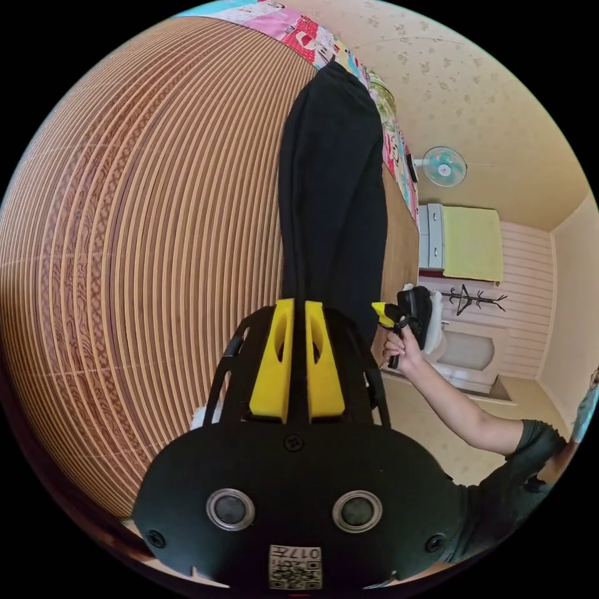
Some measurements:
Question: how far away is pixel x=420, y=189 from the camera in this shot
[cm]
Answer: approx. 138.4 centimeters

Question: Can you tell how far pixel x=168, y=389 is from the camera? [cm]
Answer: approx. 11.7 centimeters

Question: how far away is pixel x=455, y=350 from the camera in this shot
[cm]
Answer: approx. 186.6 centimeters

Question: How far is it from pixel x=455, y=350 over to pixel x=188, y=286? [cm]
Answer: approx. 291.8 centimeters

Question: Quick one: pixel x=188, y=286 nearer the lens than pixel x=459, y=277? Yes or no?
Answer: yes

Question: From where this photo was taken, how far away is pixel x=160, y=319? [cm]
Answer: approx. 11.0 centimeters

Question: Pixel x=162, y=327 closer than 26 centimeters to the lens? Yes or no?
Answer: yes

